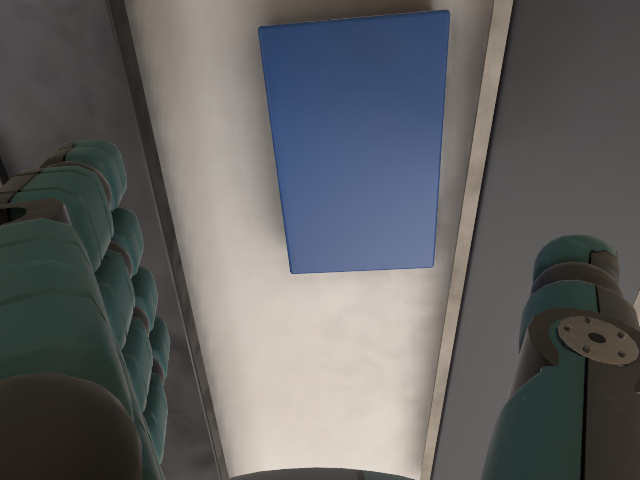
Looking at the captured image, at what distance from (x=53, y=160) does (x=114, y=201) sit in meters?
0.022

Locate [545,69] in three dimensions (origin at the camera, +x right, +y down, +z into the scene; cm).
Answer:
(11.0, -8.3, 19.8)

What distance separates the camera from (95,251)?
110 millimetres

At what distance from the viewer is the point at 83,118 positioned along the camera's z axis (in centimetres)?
22.1

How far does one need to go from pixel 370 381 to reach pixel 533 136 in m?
0.226

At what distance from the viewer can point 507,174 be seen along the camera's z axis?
0.223 metres

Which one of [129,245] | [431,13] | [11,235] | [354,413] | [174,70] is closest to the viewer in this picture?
[11,235]

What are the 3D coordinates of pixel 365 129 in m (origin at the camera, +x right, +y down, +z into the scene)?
(0.024, -0.058, 0.212)

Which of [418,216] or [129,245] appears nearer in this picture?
[129,245]

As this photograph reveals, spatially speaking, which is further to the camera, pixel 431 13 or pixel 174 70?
pixel 174 70

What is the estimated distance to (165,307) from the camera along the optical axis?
28.2cm

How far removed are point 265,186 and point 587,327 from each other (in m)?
0.195

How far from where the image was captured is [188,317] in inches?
11.62

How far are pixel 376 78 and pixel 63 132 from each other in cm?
17.3

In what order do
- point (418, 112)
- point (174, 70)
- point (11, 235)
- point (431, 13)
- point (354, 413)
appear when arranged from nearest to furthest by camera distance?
point (11, 235)
point (431, 13)
point (418, 112)
point (174, 70)
point (354, 413)

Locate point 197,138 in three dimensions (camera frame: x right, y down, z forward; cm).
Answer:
(-7.5, -6.2, 24.8)

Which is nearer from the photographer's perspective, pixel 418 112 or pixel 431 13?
pixel 431 13

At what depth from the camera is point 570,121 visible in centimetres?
20.9

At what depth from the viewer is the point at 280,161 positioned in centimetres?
22.2

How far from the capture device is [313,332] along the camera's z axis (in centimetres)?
31.8

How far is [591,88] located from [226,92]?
191 mm

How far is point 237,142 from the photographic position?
24.8cm

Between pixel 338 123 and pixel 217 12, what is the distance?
0.288 ft
